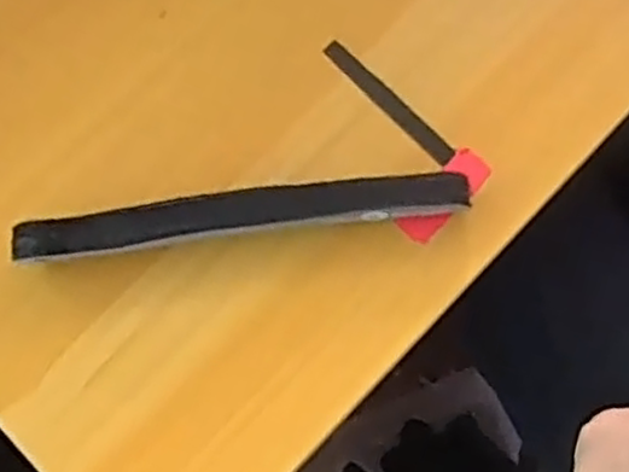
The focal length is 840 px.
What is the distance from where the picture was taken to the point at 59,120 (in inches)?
17.12

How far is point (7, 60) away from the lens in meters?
0.44

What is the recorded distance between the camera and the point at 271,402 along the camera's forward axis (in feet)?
1.32

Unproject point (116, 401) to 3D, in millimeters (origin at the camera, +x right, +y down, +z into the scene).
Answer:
(-86, 73, 407)

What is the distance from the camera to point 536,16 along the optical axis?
413 mm

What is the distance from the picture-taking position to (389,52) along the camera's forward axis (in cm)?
41.4

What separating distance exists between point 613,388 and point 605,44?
195mm

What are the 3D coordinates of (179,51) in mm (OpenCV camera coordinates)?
(-65, -93, 433)

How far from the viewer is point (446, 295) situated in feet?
1.28

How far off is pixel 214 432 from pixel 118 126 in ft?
0.51

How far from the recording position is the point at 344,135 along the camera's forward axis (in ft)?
1.33

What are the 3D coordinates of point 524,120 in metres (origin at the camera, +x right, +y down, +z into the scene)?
(0.103, -0.057, 0.398)

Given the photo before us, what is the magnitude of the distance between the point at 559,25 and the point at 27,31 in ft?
0.88

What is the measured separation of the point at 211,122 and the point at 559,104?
171mm

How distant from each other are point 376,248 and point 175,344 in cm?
10.3

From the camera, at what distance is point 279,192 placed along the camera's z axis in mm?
385

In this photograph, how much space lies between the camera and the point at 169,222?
388 mm
